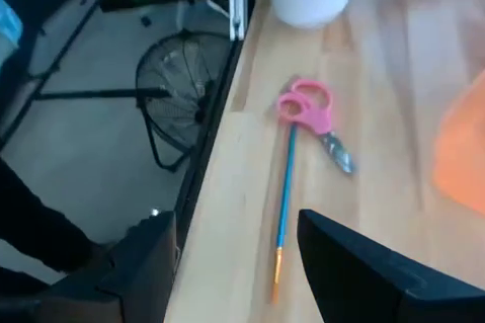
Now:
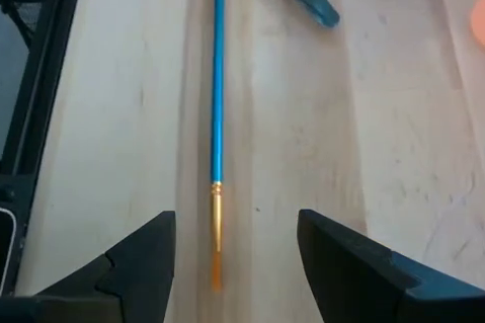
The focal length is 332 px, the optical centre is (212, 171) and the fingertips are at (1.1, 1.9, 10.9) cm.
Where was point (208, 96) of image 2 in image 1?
[279, 201]
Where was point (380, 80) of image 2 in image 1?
[376, 205]
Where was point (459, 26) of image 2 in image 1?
[428, 181]
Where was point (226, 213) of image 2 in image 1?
[283, 265]
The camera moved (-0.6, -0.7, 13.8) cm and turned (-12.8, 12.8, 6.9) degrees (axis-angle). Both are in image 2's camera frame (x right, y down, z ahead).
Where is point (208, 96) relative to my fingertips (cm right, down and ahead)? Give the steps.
Match in image 1: (279, 201)
Lens distortion: small
Corrected for the turn = (279, 201) rotated by (12.8, -12.8, -6.9) degrees = (203, 123)
Parallax in y = 123 - 96 = 27 px
Pixels from centre = 123 - 171 = -48 px
Depth = (focal length * move down - pixels from centre * move ahead) / parallax = (332 * (-0.7) - (-48) * 13.8) / 27 = (-232.4 - (-662.4)) / 27 = 430 / 27 = 15.9 cm
Right of the camera = (x - centre x) * depth / focal length = (208 - 212) * 15.9 / 332 = -0.2 cm
Down from the camera = (y - centre y) * depth / focal length = (96 - 171) * 15.9 / 332 = -3.6 cm
Offset = (right, down, depth) - fingertips = (-0.2, -3.6, 15.9) - (1.1, 1.9, 10.9) = (-1.3, -5.5, 5.0) cm
Between the fingers? no
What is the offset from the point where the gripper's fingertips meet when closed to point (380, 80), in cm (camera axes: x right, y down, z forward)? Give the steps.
Match in image 1: (376, 205)
Lens distortion: small
Corrected for the turn = (376, 205) rotated by (12.8, -12.8, -6.9) degrees = (291, 116)
Parallax in x = 291 - 380 = -89 px
Pixels from centre = 291 - 212 = 79 px
Depth = (focal length * move right - pixels from centre * move ahead) / parallax = (332 * (-0.6) - 79 * 13.8) / (-89) = (-199.2 - 1090.2) / (-89) = -1289.4 / (-89) = 14.5 cm
Right of the camera = (x - centre x) * depth / focal length = (380 - 212) * 14.5 / 332 = 7.3 cm
Down from the camera = (y - centre y) * depth / focal length = (80 - 171) * 14.5 / 332 = -4.0 cm
Offset = (right, down, depth) - fingertips = (7.3, -4.0, 14.5) - (1.1, 1.9, 10.9) = (6.2, -5.9, 3.6) cm
Between the fingers? no
